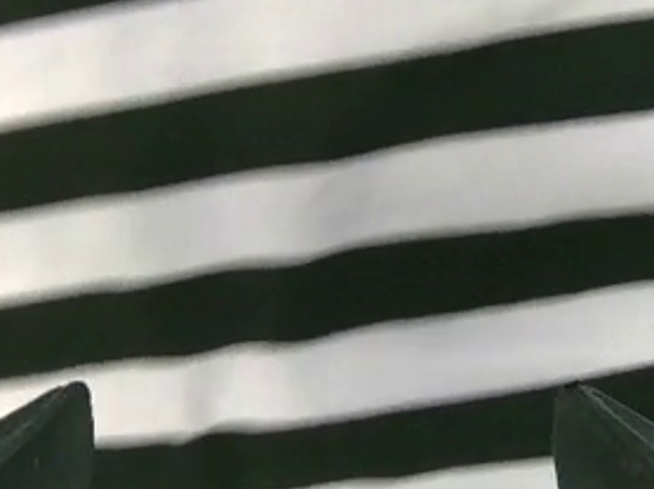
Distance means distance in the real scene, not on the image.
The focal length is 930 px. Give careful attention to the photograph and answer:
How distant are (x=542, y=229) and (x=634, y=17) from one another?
1.79 inches

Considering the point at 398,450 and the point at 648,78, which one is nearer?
the point at 648,78

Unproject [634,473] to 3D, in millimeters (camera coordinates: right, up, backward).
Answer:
(36, -27, -108)

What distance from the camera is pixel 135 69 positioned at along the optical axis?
196mm

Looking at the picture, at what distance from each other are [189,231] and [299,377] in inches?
1.63

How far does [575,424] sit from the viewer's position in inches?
5.27

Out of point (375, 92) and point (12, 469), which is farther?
point (375, 92)

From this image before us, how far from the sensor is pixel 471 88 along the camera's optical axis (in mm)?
190

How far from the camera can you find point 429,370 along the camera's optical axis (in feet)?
0.68

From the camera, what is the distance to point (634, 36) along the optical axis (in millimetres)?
184

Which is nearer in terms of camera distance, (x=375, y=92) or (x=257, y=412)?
(x=375, y=92)

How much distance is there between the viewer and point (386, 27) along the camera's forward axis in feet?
0.62

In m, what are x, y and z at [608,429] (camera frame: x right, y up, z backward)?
(0.037, -0.024, -0.119)

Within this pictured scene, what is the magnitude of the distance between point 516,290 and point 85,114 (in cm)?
10.0

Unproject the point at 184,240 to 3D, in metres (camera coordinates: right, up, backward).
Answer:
(-0.031, 0.001, -0.205)

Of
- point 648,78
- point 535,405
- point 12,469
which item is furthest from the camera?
point 535,405

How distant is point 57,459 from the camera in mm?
127

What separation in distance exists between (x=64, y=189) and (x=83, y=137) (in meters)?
0.01

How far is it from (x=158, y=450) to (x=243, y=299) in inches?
1.77

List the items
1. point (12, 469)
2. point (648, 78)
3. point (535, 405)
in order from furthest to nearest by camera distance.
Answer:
point (535, 405), point (648, 78), point (12, 469)

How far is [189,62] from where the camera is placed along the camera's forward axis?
0.19 m

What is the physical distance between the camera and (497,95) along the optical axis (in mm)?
190
